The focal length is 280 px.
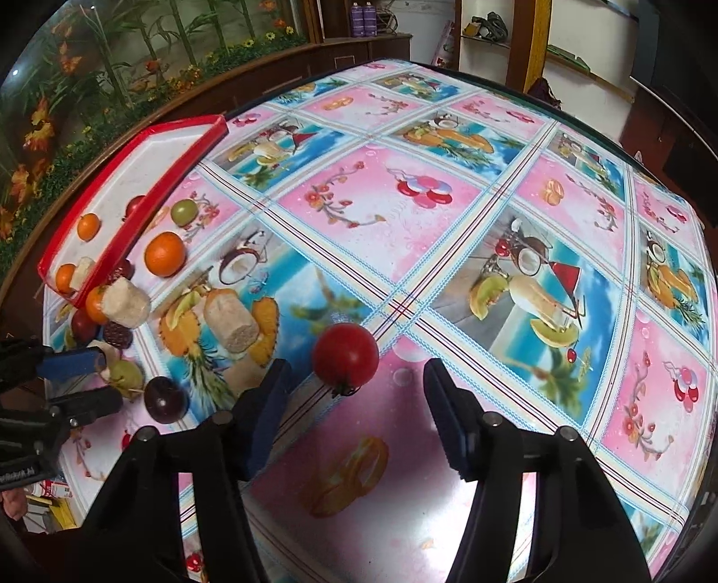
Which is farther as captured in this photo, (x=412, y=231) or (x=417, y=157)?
(x=417, y=157)

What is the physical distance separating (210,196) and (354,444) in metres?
0.25

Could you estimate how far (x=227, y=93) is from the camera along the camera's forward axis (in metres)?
0.77

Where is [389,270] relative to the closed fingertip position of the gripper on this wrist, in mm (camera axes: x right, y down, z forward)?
(20, -52, 39)

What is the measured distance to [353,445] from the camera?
0.12 m

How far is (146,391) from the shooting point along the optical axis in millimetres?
117

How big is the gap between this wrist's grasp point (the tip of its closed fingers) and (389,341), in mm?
26

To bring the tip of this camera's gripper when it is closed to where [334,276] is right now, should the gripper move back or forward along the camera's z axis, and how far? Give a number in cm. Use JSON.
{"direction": "forward", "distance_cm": 4.0}

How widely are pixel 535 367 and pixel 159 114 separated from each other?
3.711 feet

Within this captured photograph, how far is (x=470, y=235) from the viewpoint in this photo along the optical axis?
0.18 m

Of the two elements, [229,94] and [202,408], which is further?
[229,94]

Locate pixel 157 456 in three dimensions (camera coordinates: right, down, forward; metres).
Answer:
(-0.055, 0.045, 0.052)

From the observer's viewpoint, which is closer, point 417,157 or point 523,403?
point 523,403

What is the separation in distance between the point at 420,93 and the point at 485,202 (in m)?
0.27

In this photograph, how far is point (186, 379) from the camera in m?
0.14

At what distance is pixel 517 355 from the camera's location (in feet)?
0.44

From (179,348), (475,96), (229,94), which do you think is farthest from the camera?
(229,94)

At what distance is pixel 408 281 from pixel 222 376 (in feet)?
0.40

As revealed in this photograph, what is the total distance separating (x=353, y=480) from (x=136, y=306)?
7.19 inches

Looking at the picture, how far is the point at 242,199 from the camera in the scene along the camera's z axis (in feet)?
0.72

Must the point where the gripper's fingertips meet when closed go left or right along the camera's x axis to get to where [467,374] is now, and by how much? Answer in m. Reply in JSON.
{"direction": "right", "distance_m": 0.057}

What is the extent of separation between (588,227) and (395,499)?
0.26 m

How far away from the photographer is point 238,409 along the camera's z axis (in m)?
0.08

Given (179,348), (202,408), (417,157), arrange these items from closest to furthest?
(202,408), (179,348), (417,157)

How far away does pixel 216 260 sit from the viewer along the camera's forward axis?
0.18 metres

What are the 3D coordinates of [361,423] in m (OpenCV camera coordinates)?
(0.003, 0.062, 0.125)

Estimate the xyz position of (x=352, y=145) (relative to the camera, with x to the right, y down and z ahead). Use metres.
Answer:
(-0.004, -0.152, 0.249)
